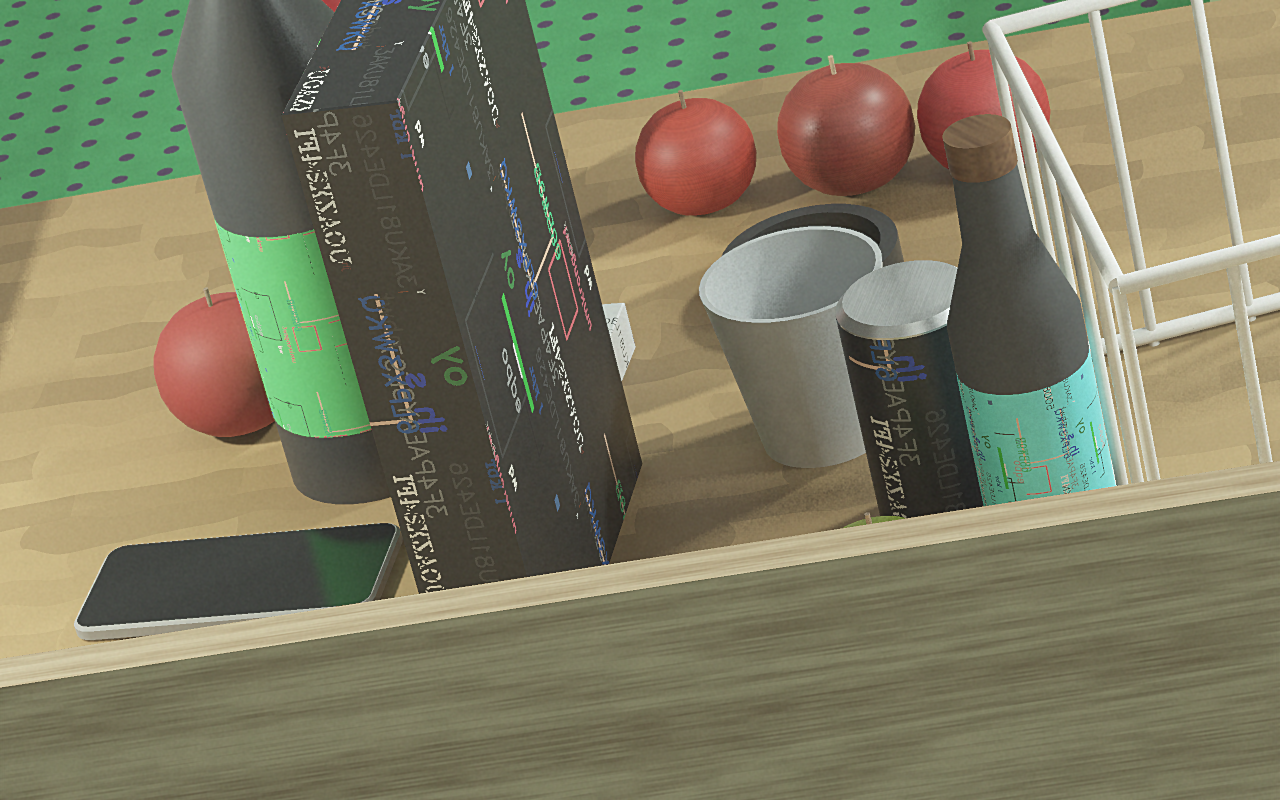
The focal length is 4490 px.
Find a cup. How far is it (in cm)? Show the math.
Pixel: (792, 337)
Opposite edges: (774, 459), (794, 228)
Apparent size = √((794 − 774)² + (459 − 228)²) = 232 px
True size ≈ 11.4 cm
Distance from the camera = focal length × true size / apparent size = 4490 × 11.4 / 232 = 220.6 cm
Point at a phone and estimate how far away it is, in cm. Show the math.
Pixel: (235, 579)
Opposite edges: (87, 595), (392, 567)
Apparent size = √((392 − 87)² + (595 − 567)²) = 306 px
True size ≈ 15.6 cm
Distance from the camera = focal length × true size / apparent size = 4490 × 15.6 / 306 = 228.9 cm
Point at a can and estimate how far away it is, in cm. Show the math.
Pixel: (908, 389)
Opposite edges: (853, 395), (957, 384)
Apparent size = √((957 − 853)² + (395 − 384)²) = 105 px
True size ≈ 5.0 cm
Distance from the camera = focal length × true size / apparent size = 4490 × 5.0 / 105 = 213.8 cm
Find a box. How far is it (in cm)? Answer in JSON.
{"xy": [465, 288], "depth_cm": 196.1}
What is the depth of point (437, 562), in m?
2.017
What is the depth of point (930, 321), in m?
2.032
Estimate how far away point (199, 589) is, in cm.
218.9
